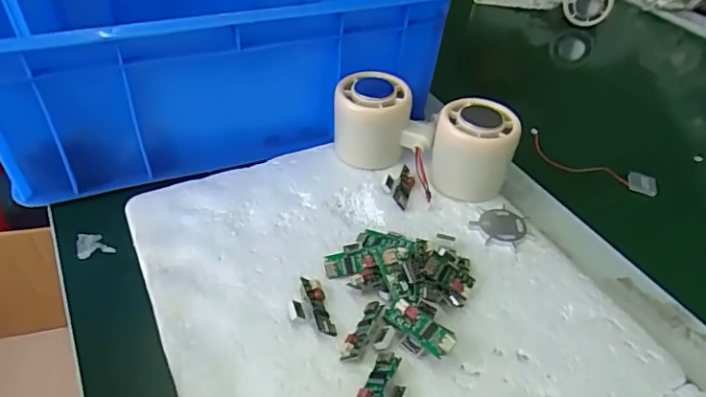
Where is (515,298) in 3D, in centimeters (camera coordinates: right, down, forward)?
(9.8, 6.1, 32.3)

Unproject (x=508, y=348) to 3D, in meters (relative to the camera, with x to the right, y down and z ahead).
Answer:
(0.087, 0.083, 0.297)

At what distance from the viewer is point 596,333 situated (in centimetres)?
30.6

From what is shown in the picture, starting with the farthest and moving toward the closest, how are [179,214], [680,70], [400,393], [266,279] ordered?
[680,70], [179,214], [266,279], [400,393]

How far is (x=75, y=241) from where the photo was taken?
0.358m

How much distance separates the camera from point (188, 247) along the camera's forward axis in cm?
34.4

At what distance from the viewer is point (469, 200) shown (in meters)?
0.384

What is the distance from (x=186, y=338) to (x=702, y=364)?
0.294 metres

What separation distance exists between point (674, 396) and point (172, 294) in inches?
11.18

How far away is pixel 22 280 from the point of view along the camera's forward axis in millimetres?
916

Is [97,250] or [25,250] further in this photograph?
[25,250]

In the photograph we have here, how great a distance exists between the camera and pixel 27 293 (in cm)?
92.4

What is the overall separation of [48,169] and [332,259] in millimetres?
210

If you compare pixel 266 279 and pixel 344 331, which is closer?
pixel 344 331

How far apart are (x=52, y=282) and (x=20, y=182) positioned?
2.163 ft

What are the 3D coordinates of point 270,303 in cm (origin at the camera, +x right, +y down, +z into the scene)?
(-4.8, 6.1, 31.1)

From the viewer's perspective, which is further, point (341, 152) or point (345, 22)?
point (341, 152)

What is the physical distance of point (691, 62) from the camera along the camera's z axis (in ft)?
2.392

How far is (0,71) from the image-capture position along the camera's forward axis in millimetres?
307

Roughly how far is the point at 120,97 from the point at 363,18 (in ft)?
0.564

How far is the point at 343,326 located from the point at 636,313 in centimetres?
18.4

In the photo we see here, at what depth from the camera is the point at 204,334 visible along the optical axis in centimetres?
29.5

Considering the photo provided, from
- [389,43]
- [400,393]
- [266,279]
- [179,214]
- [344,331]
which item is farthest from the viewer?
[389,43]
